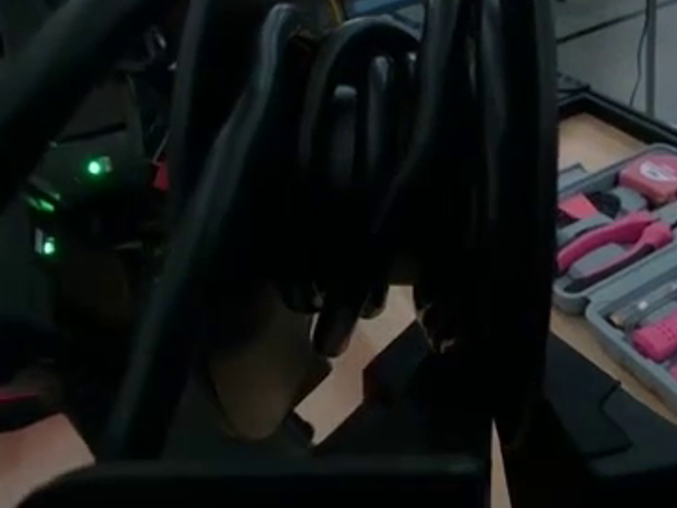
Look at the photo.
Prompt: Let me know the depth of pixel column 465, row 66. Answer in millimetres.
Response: 81 mm

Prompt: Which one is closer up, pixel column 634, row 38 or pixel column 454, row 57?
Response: pixel column 454, row 57

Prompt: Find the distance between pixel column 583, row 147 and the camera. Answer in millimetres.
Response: 609 mm

